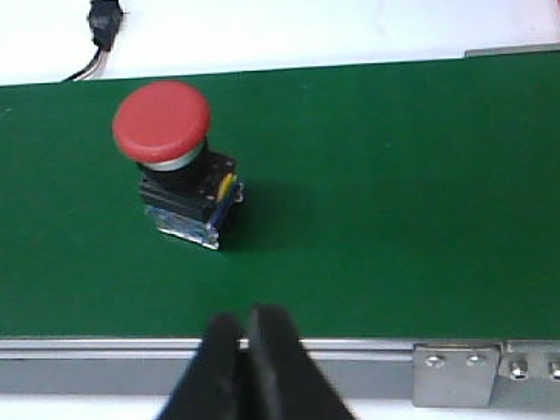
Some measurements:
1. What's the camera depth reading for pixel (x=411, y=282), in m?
Approx. 0.318m.
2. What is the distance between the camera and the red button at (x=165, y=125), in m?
Approx. 0.281m.
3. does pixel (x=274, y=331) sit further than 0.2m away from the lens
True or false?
False.
